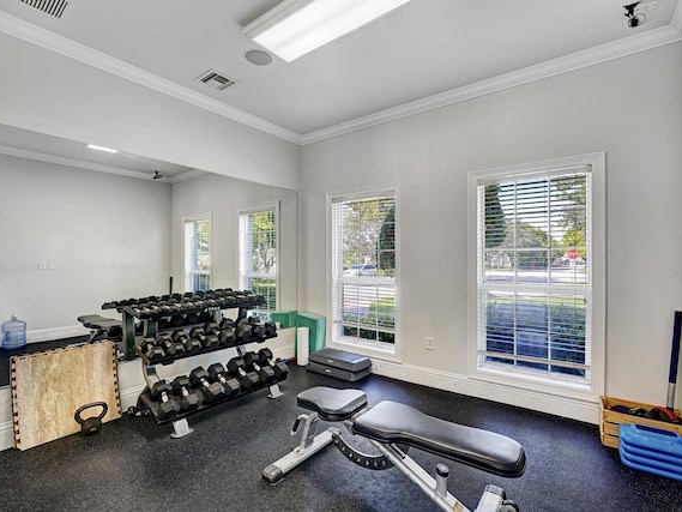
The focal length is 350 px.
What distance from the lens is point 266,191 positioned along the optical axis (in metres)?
4.22

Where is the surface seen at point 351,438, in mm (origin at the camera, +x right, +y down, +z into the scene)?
(82, 1328, 2549)

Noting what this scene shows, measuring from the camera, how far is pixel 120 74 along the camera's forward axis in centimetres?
288

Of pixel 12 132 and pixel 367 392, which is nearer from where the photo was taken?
pixel 12 132

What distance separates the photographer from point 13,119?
2.41m

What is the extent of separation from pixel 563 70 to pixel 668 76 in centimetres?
66

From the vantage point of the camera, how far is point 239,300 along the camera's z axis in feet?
11.2

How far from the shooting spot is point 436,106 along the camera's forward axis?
11.1 ft

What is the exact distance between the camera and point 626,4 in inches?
82.4

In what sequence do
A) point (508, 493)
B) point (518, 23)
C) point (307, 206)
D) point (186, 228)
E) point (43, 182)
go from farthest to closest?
1. point (307, 206)
2. point (186, 228)
3. point (43, 182)
4. point (518, 23)
5. point (508, 493)

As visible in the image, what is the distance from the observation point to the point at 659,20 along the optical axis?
7.35 feet

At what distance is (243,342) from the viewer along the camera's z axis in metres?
3.21

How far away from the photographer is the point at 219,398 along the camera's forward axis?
107 inches

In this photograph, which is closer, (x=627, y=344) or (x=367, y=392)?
(x=627, y=344)

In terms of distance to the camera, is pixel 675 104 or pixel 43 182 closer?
pixel 675 104

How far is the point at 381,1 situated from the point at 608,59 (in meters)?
1.83

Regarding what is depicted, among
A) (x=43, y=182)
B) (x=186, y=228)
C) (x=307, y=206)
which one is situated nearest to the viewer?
(x=43, y=182)

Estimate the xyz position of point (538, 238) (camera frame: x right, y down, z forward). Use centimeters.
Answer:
(165, -15, 286)

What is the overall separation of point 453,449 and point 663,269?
2.07 meters

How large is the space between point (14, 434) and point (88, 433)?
41 cm

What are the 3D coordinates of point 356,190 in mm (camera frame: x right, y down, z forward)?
(183, -751, 3982)

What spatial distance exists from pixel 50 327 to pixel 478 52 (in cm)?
394

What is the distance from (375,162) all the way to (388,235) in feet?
2.69
